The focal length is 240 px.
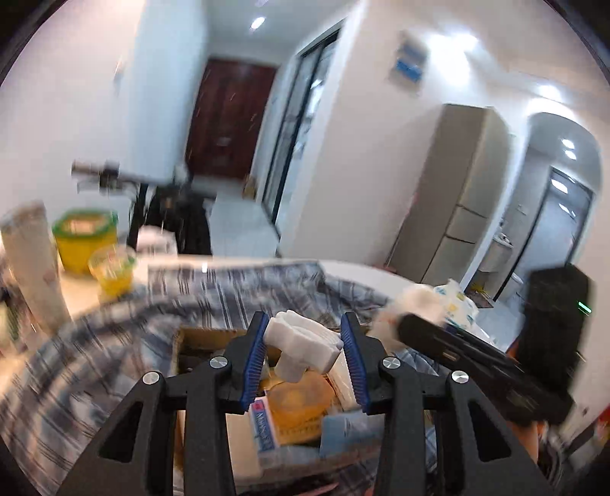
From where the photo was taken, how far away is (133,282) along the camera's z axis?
32.5 centimetres

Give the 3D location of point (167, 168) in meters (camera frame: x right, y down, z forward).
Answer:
(-1.648, -1.070, 2.320)

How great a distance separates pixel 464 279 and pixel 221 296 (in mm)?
2333

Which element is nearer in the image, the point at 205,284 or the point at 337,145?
the point at 205,284

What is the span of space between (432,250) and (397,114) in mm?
1047

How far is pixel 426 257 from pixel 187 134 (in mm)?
3737

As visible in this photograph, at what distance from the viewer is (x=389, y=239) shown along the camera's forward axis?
1938mm

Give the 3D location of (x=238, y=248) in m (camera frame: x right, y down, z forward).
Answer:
(-0.584, -0.088, 2.034)

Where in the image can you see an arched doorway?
(552, 198)

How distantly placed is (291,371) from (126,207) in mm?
1700

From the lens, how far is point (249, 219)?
8.631ft

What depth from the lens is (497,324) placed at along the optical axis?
207.3cm

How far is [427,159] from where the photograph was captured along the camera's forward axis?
5.317 feet

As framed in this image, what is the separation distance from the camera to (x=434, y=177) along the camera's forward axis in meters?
1.572

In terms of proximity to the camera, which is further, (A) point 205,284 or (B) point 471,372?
(A) point 205,284

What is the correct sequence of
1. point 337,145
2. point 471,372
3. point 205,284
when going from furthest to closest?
point 337,145 → point 205,284 → point 471,372

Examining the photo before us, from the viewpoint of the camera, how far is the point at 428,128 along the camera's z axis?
1477 millimetres

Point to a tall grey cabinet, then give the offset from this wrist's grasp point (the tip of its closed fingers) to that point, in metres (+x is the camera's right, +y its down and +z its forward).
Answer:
(453,198), offset (1.080, -0.463, 1.284)

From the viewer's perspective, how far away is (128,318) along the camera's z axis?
23.9cm
